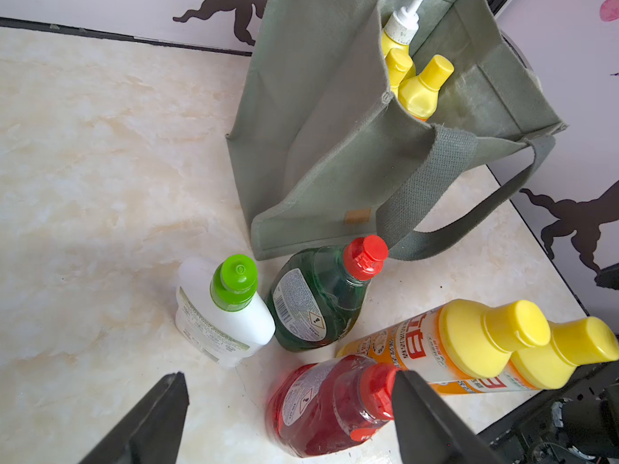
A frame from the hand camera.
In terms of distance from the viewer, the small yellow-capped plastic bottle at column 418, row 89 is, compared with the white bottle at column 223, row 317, farther.
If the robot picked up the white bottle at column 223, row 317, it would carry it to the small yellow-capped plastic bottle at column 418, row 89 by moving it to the right in the frame.
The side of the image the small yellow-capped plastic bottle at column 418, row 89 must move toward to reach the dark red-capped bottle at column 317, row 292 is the left.
